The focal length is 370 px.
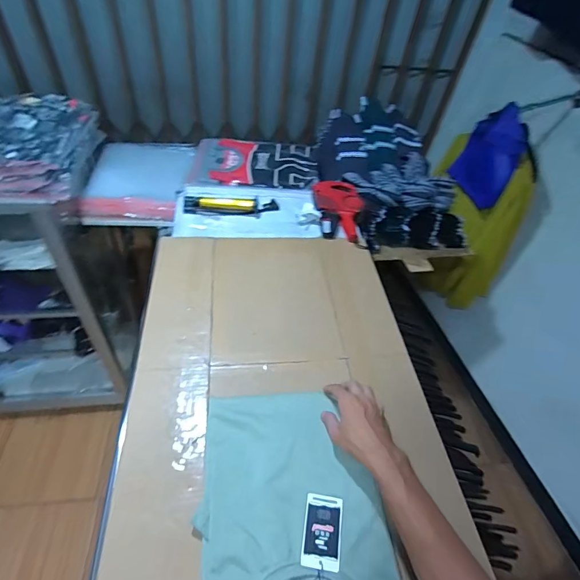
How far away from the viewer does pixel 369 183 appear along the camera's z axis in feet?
3.529

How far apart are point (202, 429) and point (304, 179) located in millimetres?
777

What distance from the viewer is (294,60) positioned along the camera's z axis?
1.850 meters

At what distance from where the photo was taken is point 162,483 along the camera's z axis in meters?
0.536

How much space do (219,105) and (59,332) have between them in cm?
135.2

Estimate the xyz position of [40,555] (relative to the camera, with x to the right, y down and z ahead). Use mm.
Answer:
(-834, 887, 1242)

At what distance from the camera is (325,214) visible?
0.983m

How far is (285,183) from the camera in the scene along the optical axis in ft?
3.623

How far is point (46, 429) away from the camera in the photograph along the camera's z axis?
4.959 ft

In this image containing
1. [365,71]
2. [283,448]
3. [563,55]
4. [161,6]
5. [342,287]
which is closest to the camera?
[283,448]

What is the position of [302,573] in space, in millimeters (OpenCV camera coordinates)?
(15, 356, 467)

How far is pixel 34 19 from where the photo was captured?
1.667 m

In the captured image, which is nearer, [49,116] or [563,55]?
[49,116]

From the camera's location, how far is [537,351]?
192.0 cm

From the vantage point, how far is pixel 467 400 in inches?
69.17

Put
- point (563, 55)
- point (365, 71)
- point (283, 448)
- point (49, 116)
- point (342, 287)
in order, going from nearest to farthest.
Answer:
point (283, 448) → point (342, 287) → point (49, 116) → point (563, 55) → point (365, 71)

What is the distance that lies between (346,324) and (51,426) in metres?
1.420

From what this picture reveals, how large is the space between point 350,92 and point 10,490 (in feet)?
7.541

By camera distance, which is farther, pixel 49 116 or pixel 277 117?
pixel 277 117

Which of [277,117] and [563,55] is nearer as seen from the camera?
[563,55]

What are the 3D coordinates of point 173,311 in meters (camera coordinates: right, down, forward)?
(-0.231, 0.043, 0.736)

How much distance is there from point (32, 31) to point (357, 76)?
1537 mm

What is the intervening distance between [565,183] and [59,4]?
224.3 cm
